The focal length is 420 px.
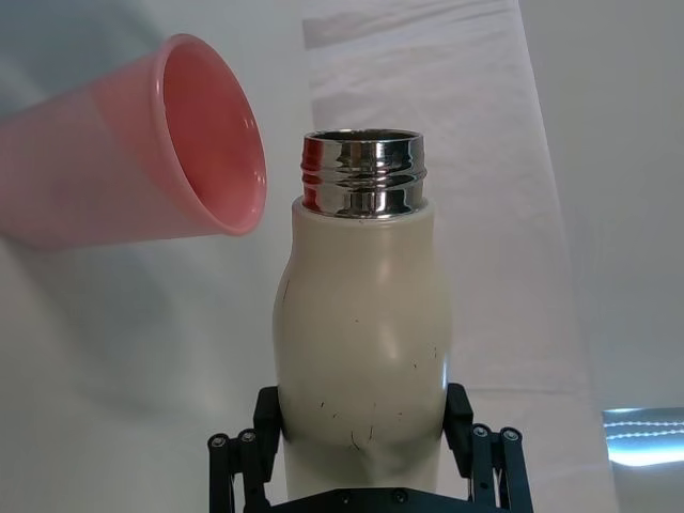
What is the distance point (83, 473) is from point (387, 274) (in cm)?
15.0

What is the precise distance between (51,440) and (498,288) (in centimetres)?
49.9

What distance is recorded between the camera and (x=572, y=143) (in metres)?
0.674

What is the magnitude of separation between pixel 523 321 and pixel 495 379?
83mm

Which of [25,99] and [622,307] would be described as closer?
[25,99]

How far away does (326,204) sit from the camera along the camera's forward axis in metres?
0.122

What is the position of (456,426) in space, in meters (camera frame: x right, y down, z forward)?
(0.040, 0.059, 0.151)

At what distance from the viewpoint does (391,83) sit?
61.0cm

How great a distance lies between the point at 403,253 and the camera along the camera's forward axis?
4.85 inches

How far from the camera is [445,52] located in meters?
0.596

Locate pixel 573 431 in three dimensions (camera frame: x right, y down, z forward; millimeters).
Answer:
(278, 205, 509)

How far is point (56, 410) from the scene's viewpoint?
0.531ft

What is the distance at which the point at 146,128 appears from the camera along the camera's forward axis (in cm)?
11.5

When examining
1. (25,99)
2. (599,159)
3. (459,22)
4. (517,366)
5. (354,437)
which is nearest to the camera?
(354,437)

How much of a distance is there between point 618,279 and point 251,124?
27.76 inches

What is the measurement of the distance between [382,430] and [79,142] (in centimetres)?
13.0

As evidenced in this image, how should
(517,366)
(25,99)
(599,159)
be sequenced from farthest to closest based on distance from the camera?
(599,159) → (517,366) → (25,99)

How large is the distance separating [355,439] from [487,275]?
0.452m

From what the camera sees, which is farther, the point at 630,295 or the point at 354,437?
the point at 630,295

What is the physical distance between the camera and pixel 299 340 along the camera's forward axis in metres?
0.134

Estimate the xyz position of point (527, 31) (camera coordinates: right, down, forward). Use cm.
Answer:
(29.5, -37.7, 67.8)

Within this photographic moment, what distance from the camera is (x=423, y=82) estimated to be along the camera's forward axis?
1.967 feet

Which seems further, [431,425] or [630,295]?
[630,295]
